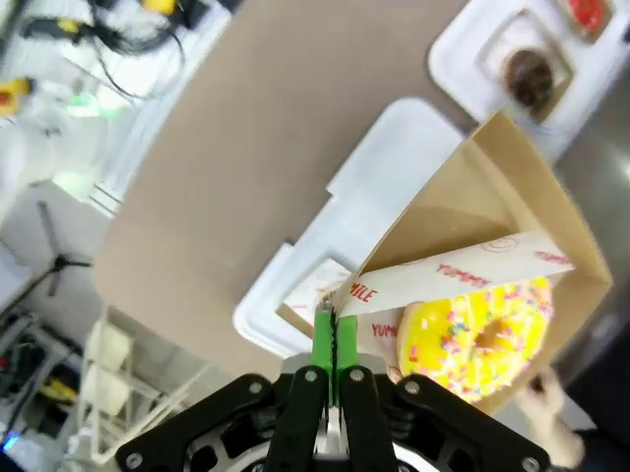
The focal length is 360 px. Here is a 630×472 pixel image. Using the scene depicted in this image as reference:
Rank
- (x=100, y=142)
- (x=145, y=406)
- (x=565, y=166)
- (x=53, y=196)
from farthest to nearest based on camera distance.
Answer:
1. (x=145, y=406)
2. (x=53, y=196)
3. (x=100, y=142)
4. (x=565, y=166)

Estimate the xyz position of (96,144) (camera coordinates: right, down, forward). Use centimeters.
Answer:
(-41.6, -18.9, 57.3)

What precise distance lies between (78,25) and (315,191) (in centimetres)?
55.7

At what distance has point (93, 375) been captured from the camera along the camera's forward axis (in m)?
1.19

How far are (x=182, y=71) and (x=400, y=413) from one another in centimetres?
64.9

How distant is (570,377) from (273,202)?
72.3 centimetres

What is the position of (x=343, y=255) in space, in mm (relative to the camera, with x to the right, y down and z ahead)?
(41, 18, 545)

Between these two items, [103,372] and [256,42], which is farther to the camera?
[103,372]

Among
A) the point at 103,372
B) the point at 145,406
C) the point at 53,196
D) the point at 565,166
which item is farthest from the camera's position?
the point at 145,406

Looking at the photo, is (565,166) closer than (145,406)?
Yes

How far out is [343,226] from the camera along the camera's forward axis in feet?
1.74

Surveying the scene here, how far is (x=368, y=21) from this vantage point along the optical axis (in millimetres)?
423

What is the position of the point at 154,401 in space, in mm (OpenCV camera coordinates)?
(-891, 872, 1694)

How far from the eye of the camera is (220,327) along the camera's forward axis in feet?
1.95

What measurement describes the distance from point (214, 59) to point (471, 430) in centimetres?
50.2

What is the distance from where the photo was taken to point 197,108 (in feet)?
1.51

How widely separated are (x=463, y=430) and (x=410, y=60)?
0.49 m

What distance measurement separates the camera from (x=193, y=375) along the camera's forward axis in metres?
1.72

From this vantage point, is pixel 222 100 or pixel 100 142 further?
pixel 100 142

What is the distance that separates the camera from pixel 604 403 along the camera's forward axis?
48.2 centimetres

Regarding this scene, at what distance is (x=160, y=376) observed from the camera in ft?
5.66

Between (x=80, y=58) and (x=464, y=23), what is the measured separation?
0.68m

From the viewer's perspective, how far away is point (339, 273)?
0.55 meters
